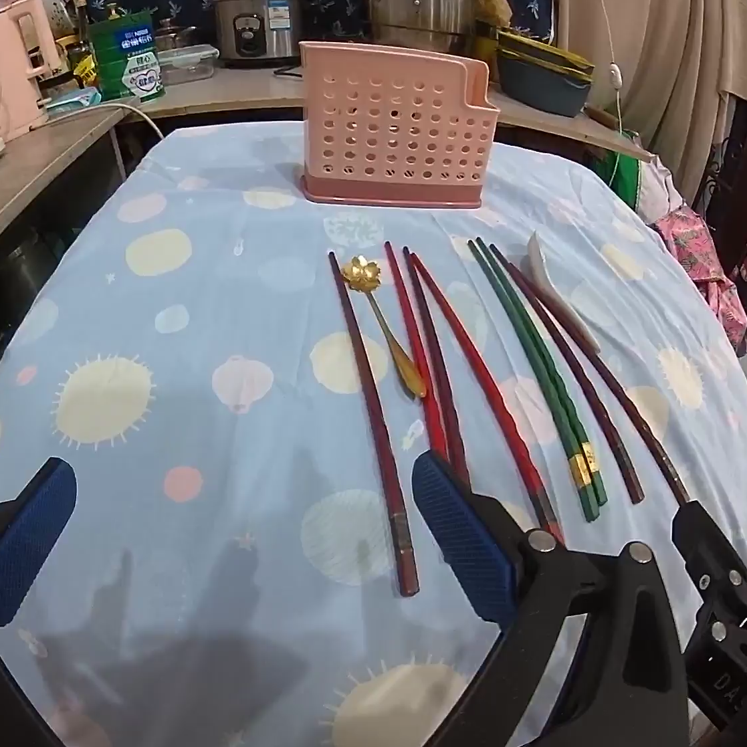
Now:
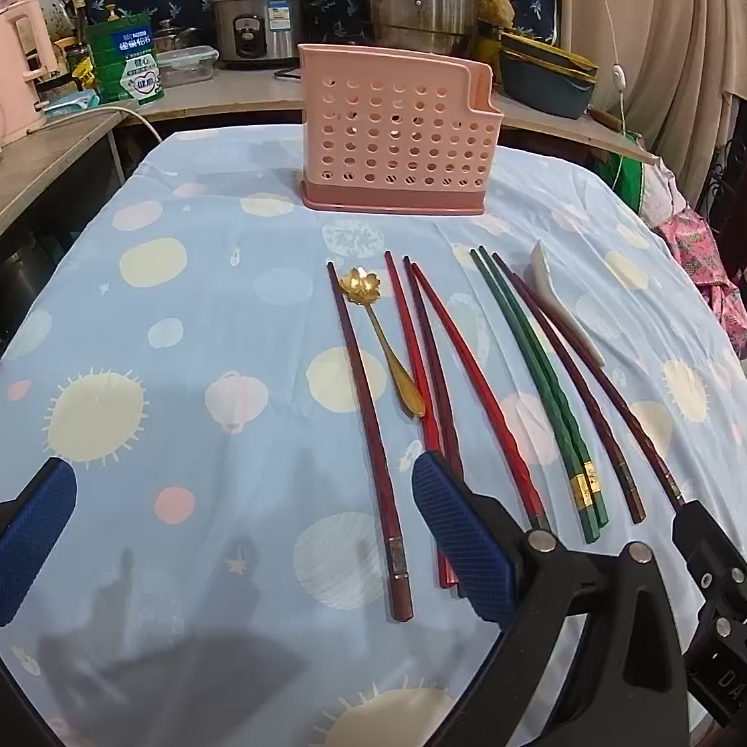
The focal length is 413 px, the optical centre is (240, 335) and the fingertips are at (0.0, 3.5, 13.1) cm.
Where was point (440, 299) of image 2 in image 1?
[439, 287]
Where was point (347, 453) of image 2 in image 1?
[350, 432]
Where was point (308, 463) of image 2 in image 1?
[313, 443]
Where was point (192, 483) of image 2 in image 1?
[200, 463]
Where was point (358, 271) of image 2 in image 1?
[358, 260]
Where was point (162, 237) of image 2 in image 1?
[167, 228]
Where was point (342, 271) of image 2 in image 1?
[343, 260]
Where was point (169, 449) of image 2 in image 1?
[177, 429]
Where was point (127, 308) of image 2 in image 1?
[133, 296]
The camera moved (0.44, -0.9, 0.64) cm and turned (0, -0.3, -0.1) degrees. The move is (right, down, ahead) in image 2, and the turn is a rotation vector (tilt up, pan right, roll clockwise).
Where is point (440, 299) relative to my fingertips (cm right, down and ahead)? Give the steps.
Match in image 1: (439, 287)
Lens distortion: too large to triangulate
Depth ~ 26.1 cm
Right of the camera ~ 13.8 cm
Down from the camera ~ -2.5 cm
From the fingertips = (right, down, depth) - fingertips = (13.8, -2.5, 26.1) - (0.0, 3.5, 13.1) = (13.8, -6.0, 13.0) cm
Would the fingertips close on that exact spot? no
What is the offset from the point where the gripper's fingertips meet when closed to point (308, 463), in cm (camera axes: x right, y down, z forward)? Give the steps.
Match in image 1: (313, 443)
Lens distortion: too large to triangulate
Depth ~ 19.3 cm
Right of the camera ~ 3.3 cm
Down from the camera ~ 6.3 cm
From the fingertips = (right, down, depth) - fingertips = (3.3, 6.3, 19.3) - (0.0, 3.5, 13.1) = (3.3, 2.8, 6.2) cm
Would the fingertips close on that exact spot? no
